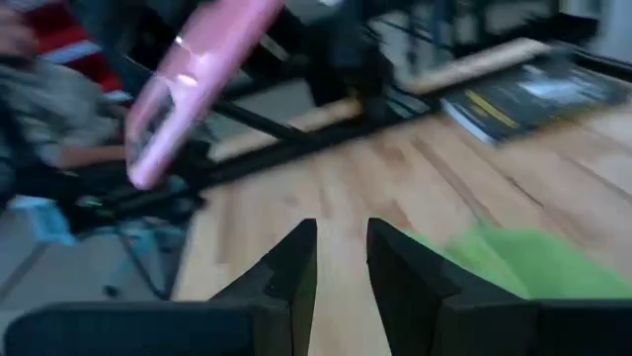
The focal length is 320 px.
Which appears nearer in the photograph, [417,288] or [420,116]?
[417,288]

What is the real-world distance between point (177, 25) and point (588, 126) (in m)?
0.539

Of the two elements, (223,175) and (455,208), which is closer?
(455,208)

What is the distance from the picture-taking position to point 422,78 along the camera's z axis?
72.8cm

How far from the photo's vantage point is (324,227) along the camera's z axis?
44.3 cm

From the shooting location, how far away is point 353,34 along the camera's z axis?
496 mm

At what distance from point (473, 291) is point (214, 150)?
2.399 feet

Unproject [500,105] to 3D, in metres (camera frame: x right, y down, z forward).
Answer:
(0.307, -0.122, 0.528)

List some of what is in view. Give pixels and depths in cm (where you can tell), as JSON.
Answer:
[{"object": "phone", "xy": [193, 84]}, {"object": "cloth", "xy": [513, 262], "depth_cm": 30.1}, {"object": "book", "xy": [533, 94], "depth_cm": 52.2}]

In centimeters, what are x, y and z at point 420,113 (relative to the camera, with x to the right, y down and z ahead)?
(19.8, -12.4, 60.1)

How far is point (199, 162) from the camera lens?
644mm

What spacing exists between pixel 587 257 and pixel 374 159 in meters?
0.306

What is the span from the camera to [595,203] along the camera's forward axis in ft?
1.148

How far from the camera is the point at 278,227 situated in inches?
18.54

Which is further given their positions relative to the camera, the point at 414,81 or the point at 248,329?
the point at 414,81

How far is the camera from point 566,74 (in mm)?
540

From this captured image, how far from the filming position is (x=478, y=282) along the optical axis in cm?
6.5

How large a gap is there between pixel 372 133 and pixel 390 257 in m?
0.551
